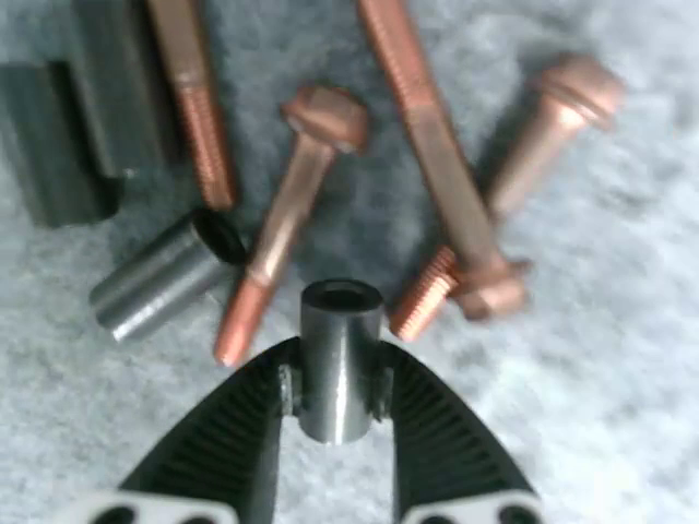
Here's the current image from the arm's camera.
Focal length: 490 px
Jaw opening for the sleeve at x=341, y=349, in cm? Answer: That'd be about 1.9 cm.
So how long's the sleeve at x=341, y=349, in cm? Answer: around 3.8 cm
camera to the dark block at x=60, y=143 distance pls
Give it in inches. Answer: Somewhere near 4.0 in.
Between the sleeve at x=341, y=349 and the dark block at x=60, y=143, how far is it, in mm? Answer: Looks like 72 mm.
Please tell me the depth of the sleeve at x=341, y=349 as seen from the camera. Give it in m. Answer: The depth is 0.106 m.
